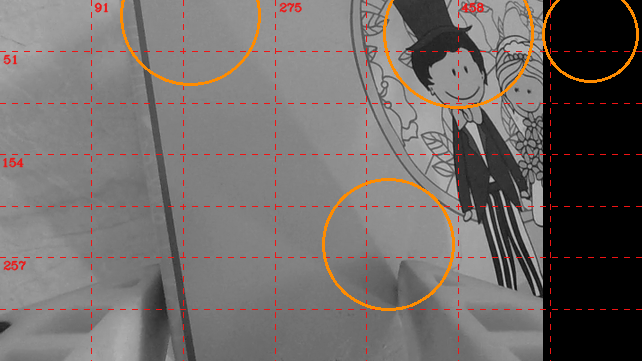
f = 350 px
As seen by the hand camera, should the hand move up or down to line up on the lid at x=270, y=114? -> up
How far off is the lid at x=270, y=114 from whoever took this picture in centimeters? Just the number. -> 8.9
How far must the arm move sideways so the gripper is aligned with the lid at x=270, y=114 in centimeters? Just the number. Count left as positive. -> 0.4
